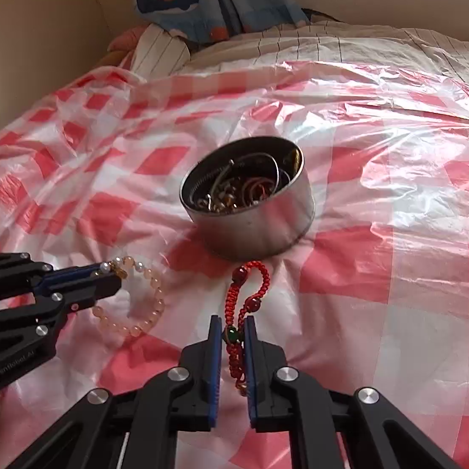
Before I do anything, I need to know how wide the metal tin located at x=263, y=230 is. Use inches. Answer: About 3.4 inches.
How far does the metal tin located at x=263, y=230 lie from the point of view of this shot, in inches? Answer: About 6.7 inches.
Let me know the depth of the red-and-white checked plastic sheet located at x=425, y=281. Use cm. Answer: About 12.1 centimetres.
